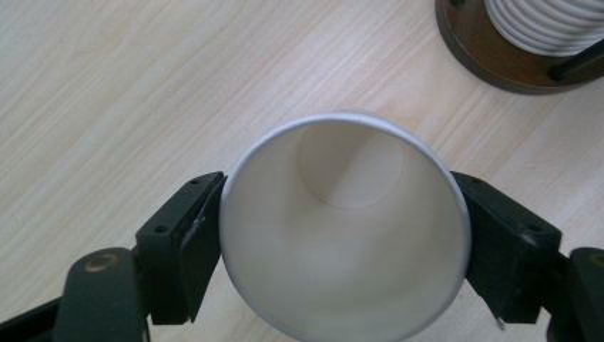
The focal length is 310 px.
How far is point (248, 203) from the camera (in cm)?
9.4
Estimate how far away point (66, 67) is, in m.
0.190
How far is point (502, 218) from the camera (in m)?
0.067
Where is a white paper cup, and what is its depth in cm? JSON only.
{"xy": [345, 223], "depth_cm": 12.5}
